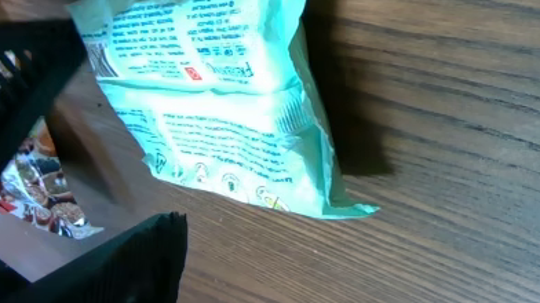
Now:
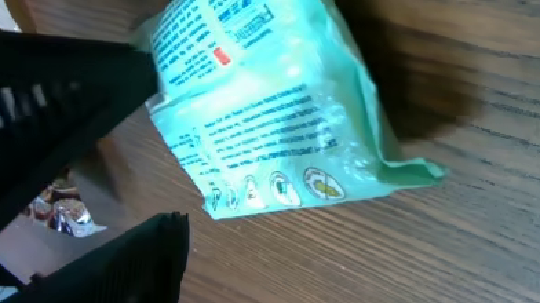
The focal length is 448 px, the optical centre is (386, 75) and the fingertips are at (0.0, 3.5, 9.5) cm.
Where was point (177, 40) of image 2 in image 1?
[144, 43]
